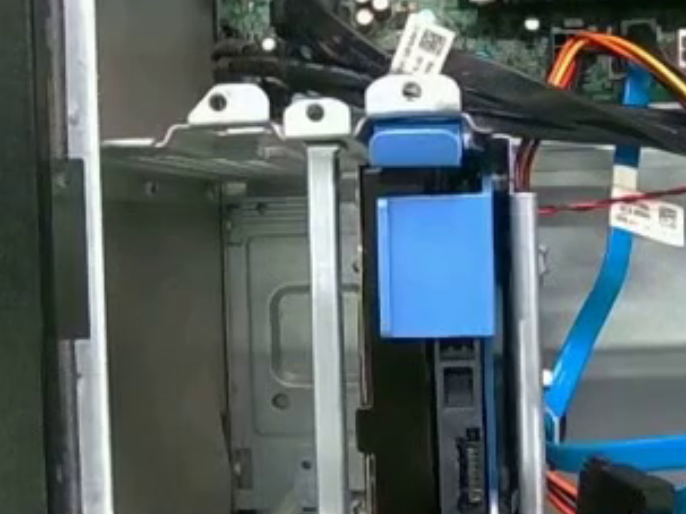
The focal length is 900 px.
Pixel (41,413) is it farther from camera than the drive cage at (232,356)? No
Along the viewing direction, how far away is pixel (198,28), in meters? That's 0.284 meters.
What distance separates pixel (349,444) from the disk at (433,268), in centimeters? Close to 3.9 centimeters.
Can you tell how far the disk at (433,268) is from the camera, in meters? About 0.164 meters.
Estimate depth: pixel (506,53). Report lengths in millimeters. Close to 294 millimeters.
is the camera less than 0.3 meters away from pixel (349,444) Yes
